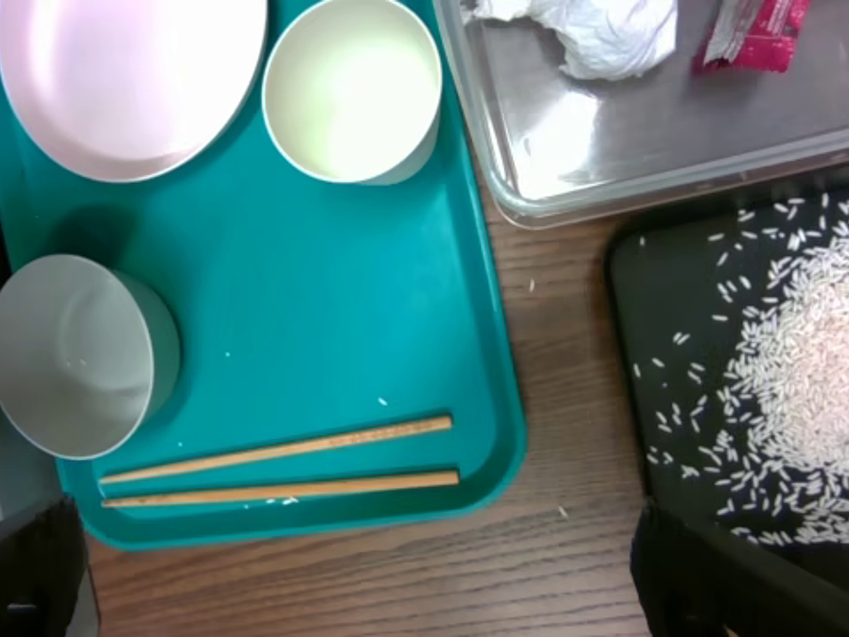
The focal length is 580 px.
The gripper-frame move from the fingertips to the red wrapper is 15.8 centimeters right, 7.6 centimeters up and 18.3 centimeters forward.
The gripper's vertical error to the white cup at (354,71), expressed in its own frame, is 6.5 centimeters up.
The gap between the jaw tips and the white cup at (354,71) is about 20.0 centimeters.
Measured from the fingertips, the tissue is 24.8 centimeters away.
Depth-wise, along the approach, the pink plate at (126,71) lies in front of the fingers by 31.3 centimeters.
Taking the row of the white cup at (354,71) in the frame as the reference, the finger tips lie below it.
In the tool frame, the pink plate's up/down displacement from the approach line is 6.2 centimeters up.
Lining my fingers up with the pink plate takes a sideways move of 14.5 centimeters left.
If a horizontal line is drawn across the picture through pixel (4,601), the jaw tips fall above it.
